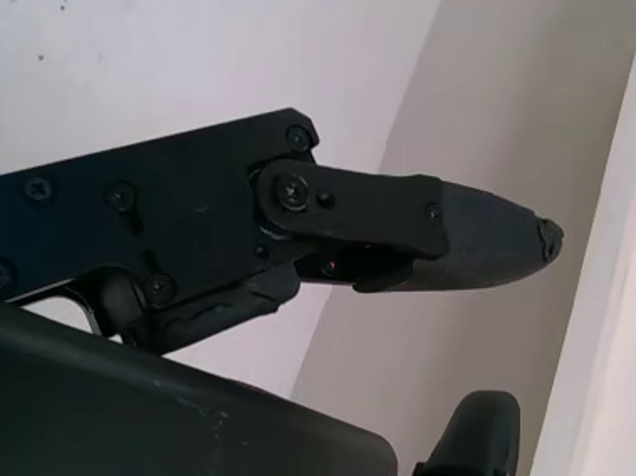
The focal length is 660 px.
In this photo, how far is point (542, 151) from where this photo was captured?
2.422 feet

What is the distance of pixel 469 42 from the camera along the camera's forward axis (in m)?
0.83

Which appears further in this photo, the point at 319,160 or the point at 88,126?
the point at 319,160

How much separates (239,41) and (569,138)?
425mm

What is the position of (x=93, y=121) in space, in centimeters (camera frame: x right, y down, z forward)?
(-12.5, -6.4, 37.5)

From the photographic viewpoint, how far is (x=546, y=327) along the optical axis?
2.154 feet

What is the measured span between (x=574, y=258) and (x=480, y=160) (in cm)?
16.0

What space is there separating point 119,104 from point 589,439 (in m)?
0.50

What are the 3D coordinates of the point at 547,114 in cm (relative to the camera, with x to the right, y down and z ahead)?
(26.5, -14.1, 75.6)

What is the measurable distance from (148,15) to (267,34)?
0.436 ft

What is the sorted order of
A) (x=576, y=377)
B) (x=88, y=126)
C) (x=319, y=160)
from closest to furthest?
(x=88, y=126) < (x=576, y=377) < (x=319, y=160)

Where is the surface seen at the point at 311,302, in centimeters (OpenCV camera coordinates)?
(-0.7, 7.0, 70.8)

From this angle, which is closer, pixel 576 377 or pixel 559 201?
pixel 576 377

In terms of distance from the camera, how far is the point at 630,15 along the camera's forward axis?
77.3cm

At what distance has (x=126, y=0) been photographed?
0.38 meters

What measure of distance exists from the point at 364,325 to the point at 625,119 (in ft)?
1.08

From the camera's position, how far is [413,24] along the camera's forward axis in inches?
30.32

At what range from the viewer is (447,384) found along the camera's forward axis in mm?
666

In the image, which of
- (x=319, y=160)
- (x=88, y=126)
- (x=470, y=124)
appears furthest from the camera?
(x=470, y=124)

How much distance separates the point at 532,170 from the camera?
73.4 centimetres

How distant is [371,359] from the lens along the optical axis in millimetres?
701

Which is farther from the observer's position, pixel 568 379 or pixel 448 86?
pixel 448 86

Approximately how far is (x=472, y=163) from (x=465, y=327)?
197 millimetres
